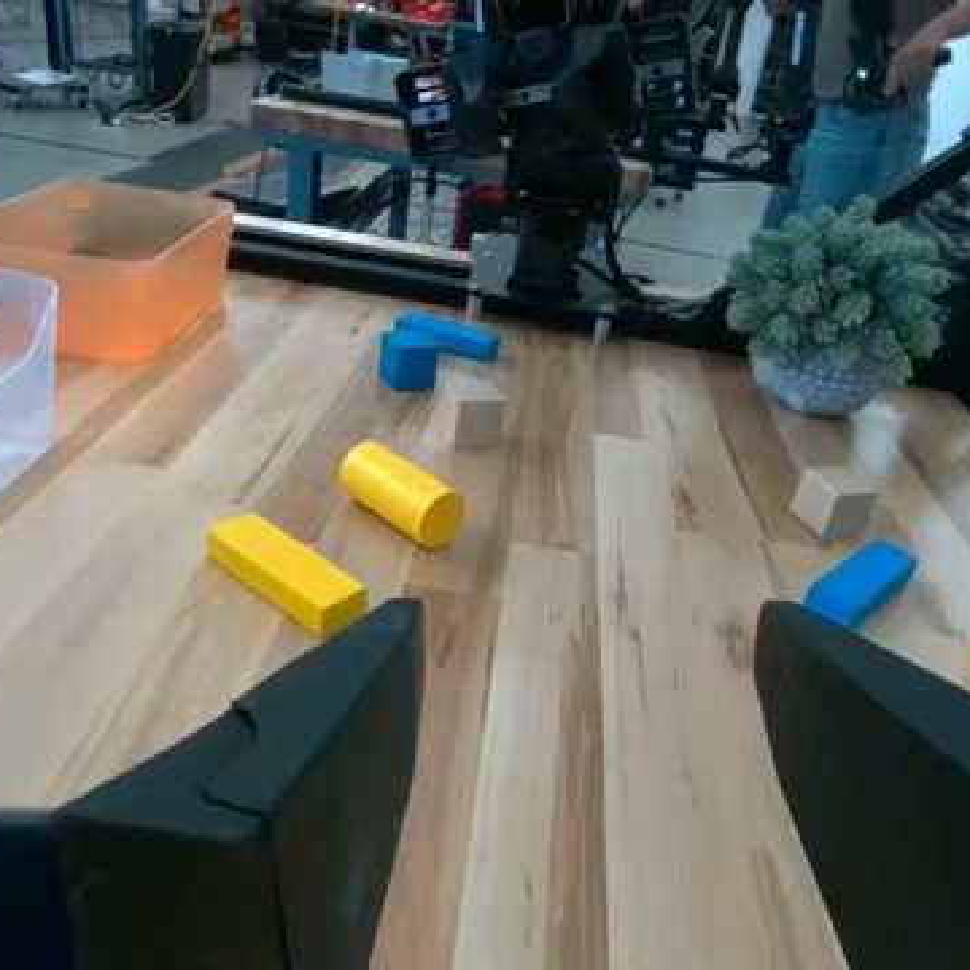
- Suppose a toy car drives from the tan block at (833, 502) straight to the photo's right side. Does it have to cross the middle of the photo?
1) yes
2) no
- 2) no
- If this photo were placed immediately to the left of another photo, would the tan block at (833, 502) be closer to the join than to this photo's outer edge?
1) yes
2) no
- 1) yes
